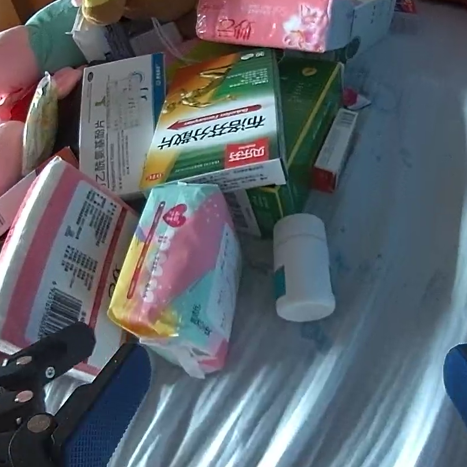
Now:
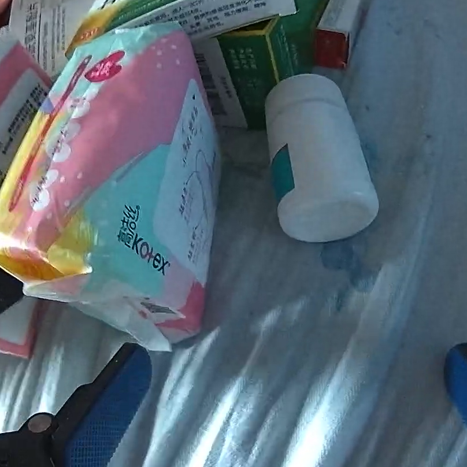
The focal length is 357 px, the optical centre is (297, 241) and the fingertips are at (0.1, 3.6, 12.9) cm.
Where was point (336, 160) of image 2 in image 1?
[312, 278]
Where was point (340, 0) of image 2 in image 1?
[334, 138]
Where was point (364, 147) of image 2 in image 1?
[335, 263]
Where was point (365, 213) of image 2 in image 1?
[327, 310]
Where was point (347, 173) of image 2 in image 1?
[318, 286]
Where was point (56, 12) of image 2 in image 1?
[120, 136]
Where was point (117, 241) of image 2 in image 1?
[190, 322]
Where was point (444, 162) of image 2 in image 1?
[388, 273]
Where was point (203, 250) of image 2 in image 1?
[229, 321]
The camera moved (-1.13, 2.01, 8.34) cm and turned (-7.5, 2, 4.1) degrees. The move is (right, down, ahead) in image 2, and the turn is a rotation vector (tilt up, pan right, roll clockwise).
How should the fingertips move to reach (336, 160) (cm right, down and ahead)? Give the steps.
Same point in image 1: (312, 278)
Lens distortion: small
Without the rotation = (312, 278) rotated by (7.5, -2, -4.1) degrees = (300, 230)
Parallax in y = 230 - 160 = 70 px
Pixels from centre = 230 - 241 = -11 px
Depth = (focal length * move down - pixels from centre * move ahead) / parallax = (357 * 2.01 - (-11) * 8.34) / 70 = (717.57 - (-91.74)) / 70 = 809.31 / 70 = 11.6 cm
Right of the camera = (x - centre x) * depth / focal length = (336 - 297) * 11.6 / 357 = 1.3 cm
Down from the camera = (y - centre y) * depth / focal length = (160 - 241) * 11.6 / 357 = -2.6 cm
From the fingertips = (right, down, depth) - fingertips = (1.3, -2.6, 11.6) - (0.1, 3.6, 12.9) = (1.2, -6.2, -1.3) cm
Between the fingers? no
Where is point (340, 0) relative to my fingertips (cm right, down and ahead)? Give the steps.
Same point in image 1: (334, 138)
Lens distortion: too large to triangulate
Depth ~ 16.1 cm
Right of the camera ~ 2.3 cm
Down from the camera ~ -13.1 cm
From the fingertips = (right, down, depth) - fingertips = (2.3, -13.1, 16.1) - (0.1, 3.6, 12.9) = (2.2, -16.7, 3.2) cm
Between the fingers? no
